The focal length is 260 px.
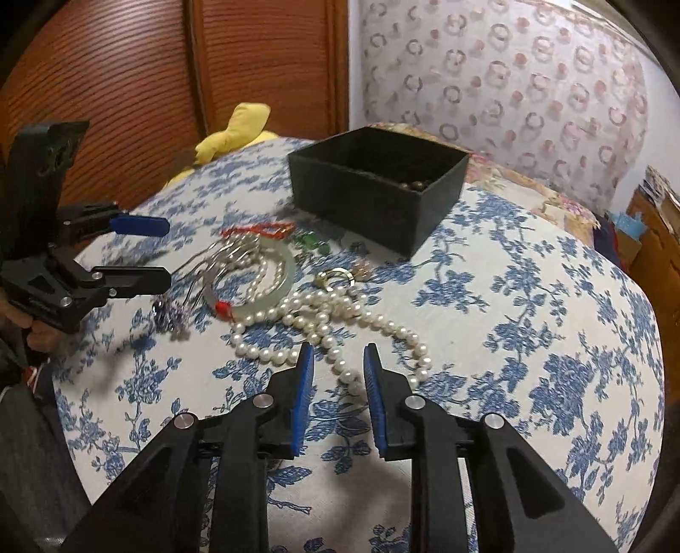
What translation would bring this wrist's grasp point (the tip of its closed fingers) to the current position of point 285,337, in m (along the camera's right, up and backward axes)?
(-0.033, 0.006, -0.026)

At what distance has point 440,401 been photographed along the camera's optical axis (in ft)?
0.406

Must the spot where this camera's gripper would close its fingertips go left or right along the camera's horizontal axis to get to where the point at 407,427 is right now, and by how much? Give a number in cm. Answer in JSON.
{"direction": "right", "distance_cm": 2.0}

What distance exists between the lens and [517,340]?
0.468ft

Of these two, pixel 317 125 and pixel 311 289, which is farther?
pixel 317 125

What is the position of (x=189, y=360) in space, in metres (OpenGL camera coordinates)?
(-0.095, -0.047, -0.144)

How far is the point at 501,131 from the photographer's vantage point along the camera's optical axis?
4.573ft

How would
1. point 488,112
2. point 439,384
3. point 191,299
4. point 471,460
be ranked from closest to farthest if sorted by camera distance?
point 471,460 → point 439,384 → point 191,299 → point 488,112

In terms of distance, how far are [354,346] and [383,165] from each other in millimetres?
224

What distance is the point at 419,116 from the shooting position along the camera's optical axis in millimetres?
1717

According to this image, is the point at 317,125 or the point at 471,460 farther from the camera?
the point at 317,125

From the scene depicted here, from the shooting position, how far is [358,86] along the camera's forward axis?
176.9cm

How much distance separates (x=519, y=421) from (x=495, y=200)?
0.246m

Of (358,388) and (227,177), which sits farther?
(227,177)

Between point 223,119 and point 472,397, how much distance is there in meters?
1.027

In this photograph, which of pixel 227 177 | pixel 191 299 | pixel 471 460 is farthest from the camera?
pixel 227 177

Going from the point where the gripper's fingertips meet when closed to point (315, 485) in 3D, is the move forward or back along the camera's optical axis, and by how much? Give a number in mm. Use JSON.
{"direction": "back", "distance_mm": 31}

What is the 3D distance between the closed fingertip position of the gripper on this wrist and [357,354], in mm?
20

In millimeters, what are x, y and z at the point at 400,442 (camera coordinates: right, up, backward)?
(18, -44, -64)

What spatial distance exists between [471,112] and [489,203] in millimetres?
1876

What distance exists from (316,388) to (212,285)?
112mm

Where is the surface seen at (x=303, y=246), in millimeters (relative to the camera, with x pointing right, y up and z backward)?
(-28, 33, -211)

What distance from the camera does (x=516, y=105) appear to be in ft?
3.879

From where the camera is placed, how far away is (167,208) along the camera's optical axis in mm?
280

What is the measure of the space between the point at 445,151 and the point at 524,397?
0.233 metres

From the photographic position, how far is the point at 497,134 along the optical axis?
4.688ft

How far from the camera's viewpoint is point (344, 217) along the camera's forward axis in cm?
21.4
